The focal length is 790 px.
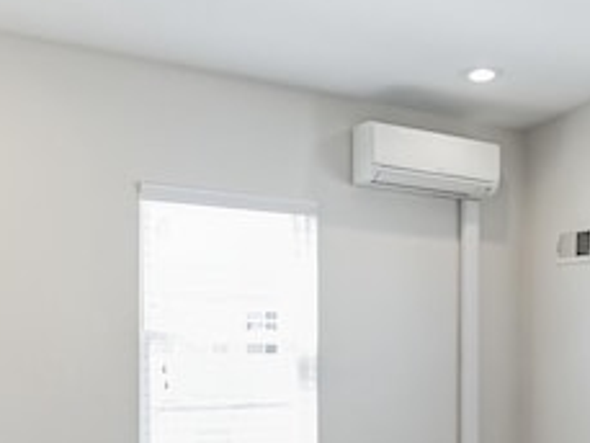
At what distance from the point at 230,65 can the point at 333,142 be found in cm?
62

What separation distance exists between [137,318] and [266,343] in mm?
597

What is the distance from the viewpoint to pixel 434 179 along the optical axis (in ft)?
13.0

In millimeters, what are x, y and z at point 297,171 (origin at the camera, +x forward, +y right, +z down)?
(3876, 30, -224)

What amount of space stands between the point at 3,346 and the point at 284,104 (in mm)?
1650

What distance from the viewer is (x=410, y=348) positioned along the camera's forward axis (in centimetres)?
402

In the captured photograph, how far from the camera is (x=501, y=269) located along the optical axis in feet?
14.2

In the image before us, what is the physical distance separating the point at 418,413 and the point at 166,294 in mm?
1438

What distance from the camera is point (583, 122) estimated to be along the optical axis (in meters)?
4.05

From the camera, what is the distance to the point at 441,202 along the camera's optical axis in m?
4.20

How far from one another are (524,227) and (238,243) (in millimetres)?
1685

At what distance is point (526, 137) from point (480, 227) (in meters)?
0.62

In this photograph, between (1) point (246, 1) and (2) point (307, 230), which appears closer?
(1) point (246, 1)

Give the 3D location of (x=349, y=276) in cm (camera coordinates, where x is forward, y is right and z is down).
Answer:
(393, 28, 28)

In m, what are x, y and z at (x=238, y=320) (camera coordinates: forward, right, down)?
(3.65, -0.25, 0.46)

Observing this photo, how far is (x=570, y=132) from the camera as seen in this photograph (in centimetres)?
413

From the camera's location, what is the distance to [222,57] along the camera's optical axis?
3622 mm

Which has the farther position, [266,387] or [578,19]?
[266,387]

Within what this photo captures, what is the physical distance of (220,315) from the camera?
143 inches

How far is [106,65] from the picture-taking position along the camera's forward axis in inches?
142
